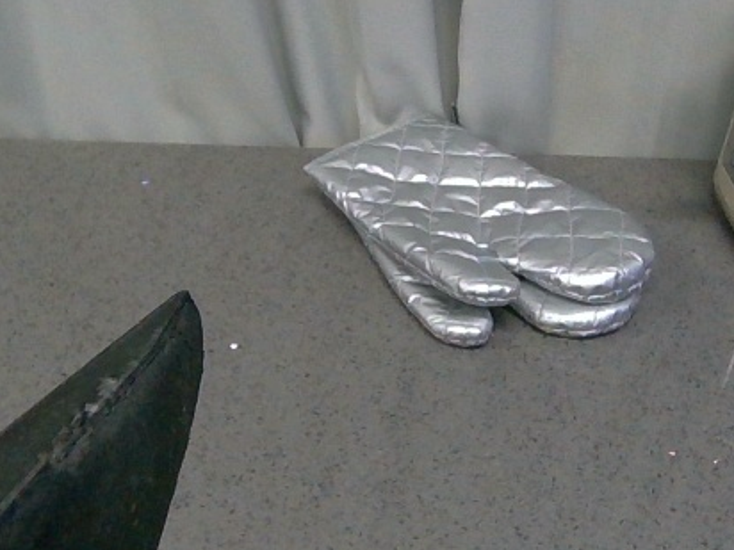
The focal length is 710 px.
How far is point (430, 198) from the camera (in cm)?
56.4
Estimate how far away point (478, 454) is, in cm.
40.1
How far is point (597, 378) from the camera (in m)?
0.454
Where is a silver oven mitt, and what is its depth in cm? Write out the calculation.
Pixel: (453, 212)
Endpoints: (313, 162), (624, 323)
Size in the image = sqrt((624 - 313)**2 + (323 - 162)**2) = 350 px
Actual size ~ 27.9 cm
Depth = focal length * actual size / size in the image = 710 * 27.9 / 350 = 56.6 cm
